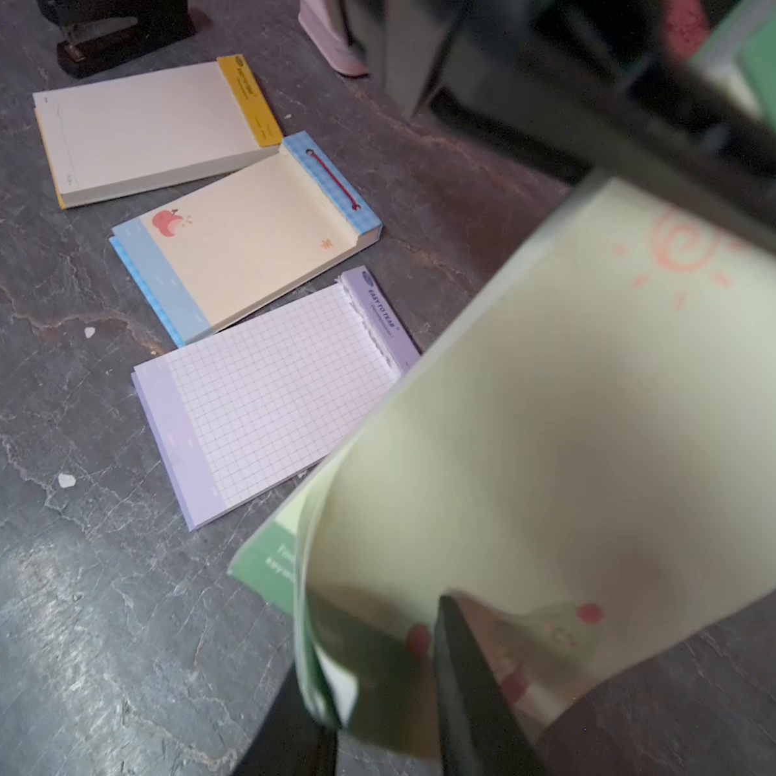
fingertips to the black stapler, forward component along the tool axis only? Use a full sentence.
=> The forward distance from the fingertips along the approach axis to the black stapler is 0.337m.
left or right of the jaws: the black stapler
Use a full sentence.
=> To reach the black stapler, the hand has to go left.
How far above or below the gripper's pointing line is the black stapler in the wrist camera image? Use a full sentence.
=> In gripper coordinates, the vertical delta from the gripper's pointing axis to the black stapler is 0.161m up.
